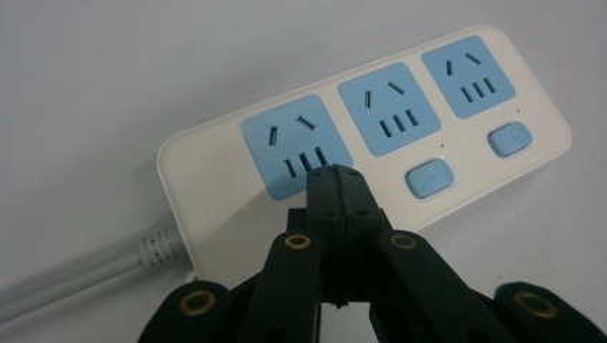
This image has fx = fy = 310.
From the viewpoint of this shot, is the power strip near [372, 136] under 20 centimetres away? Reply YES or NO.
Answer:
YES.
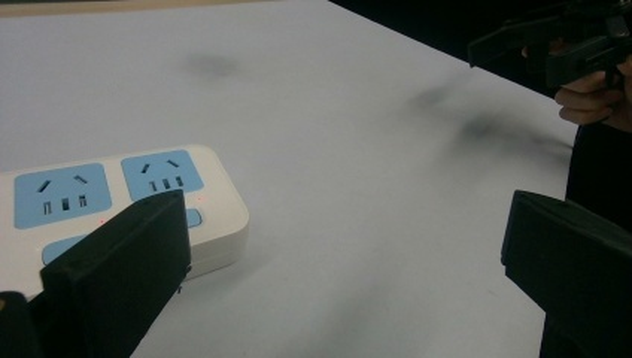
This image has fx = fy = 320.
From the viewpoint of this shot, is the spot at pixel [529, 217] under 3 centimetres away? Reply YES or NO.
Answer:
NO.
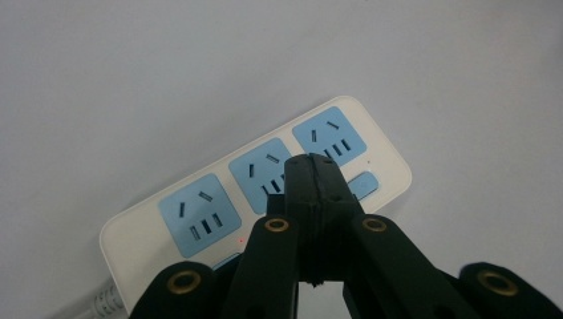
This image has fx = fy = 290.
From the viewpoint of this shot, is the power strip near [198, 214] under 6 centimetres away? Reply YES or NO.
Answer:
NO.
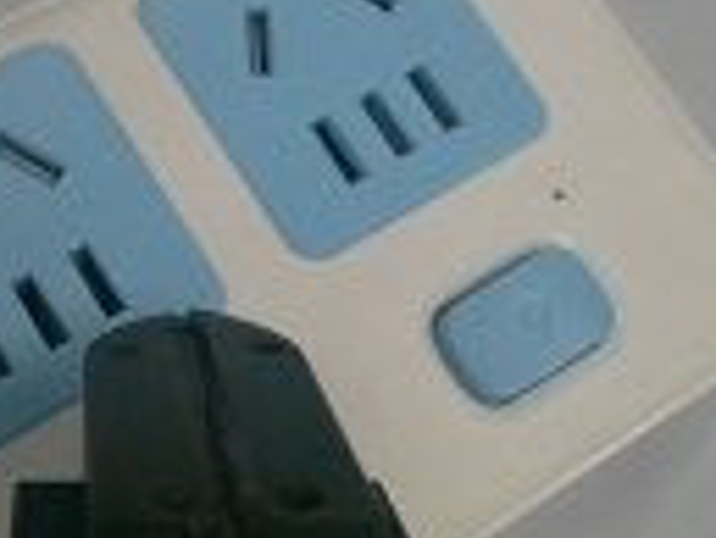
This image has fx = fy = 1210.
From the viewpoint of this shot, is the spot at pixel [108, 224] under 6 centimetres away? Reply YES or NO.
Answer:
NO.
